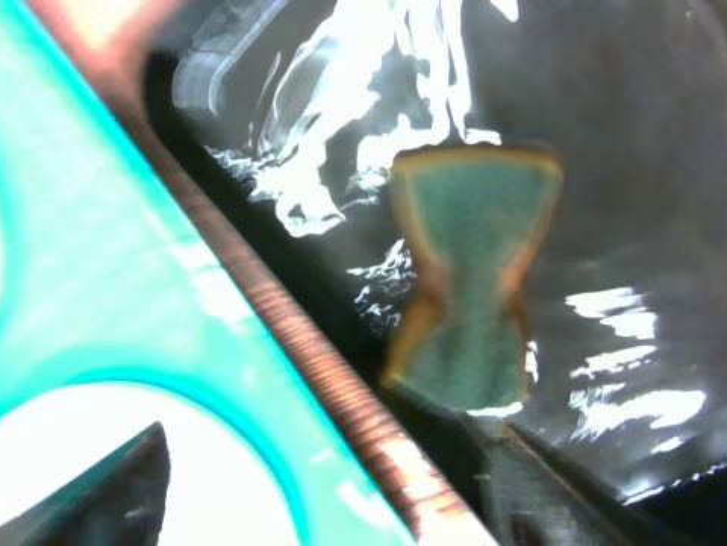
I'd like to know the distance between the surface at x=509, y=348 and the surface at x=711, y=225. 8.3 centimetres
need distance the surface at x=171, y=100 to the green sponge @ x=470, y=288 14.7 centimetres
